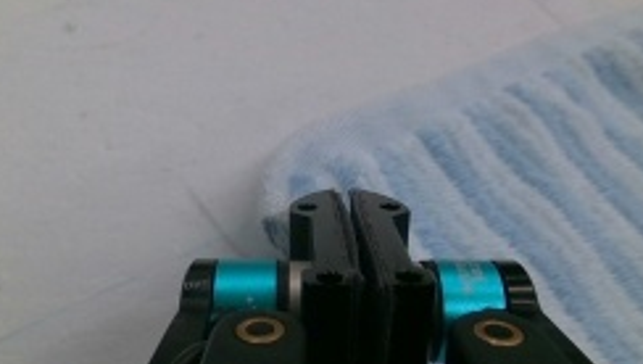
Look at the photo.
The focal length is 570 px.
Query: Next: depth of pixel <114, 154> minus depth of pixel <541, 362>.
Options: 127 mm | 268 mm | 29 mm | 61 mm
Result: 61 mm
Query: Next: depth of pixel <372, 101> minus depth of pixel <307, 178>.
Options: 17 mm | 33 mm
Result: 33 mm
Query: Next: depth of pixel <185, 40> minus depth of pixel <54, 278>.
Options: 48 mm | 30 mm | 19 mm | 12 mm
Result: 48 mm
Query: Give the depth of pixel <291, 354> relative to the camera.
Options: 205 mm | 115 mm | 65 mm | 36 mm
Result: 65 mm
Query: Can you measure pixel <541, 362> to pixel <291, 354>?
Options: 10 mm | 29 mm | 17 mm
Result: 29 mm
